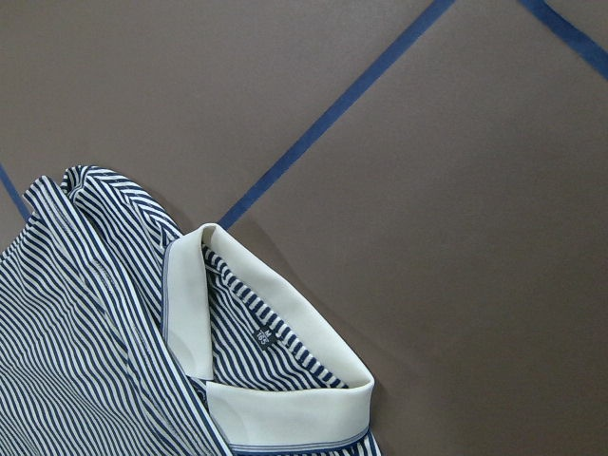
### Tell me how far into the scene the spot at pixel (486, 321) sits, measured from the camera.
~10.1 in

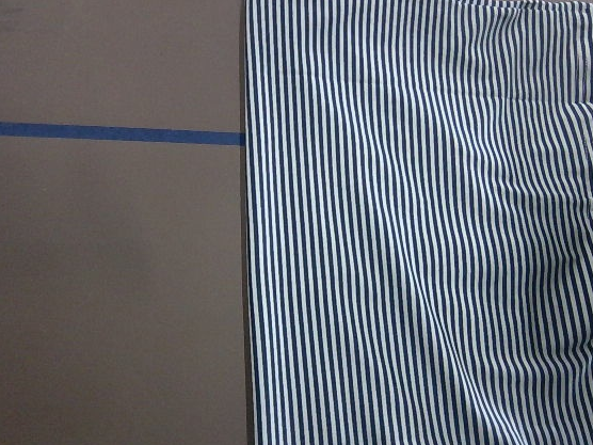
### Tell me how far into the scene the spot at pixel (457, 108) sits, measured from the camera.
~16.0 in

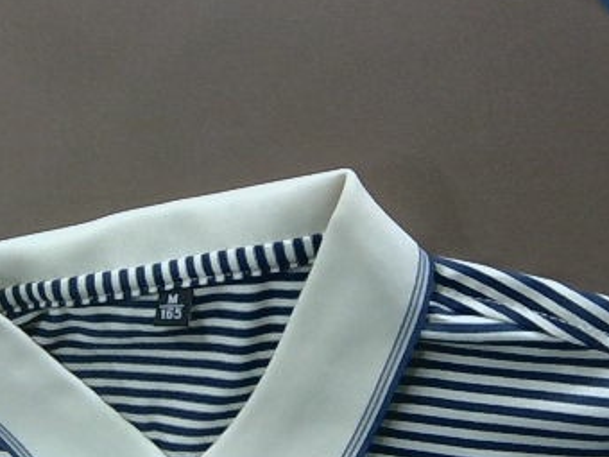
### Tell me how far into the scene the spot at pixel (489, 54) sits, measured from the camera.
~10.9 in

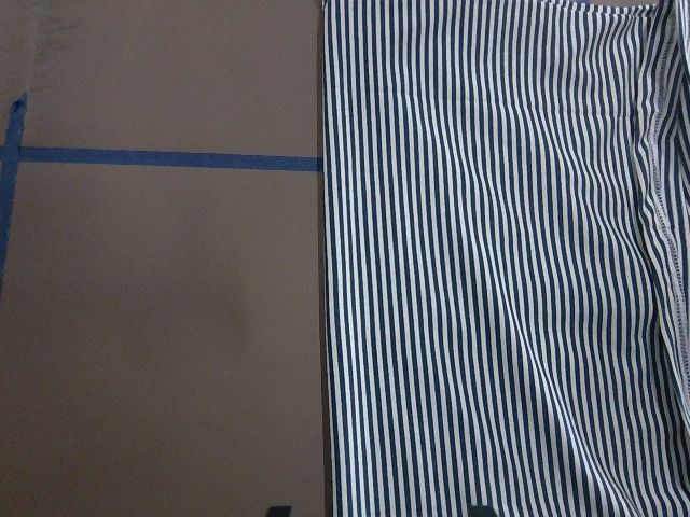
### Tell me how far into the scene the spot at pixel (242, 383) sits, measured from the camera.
~12.0 in

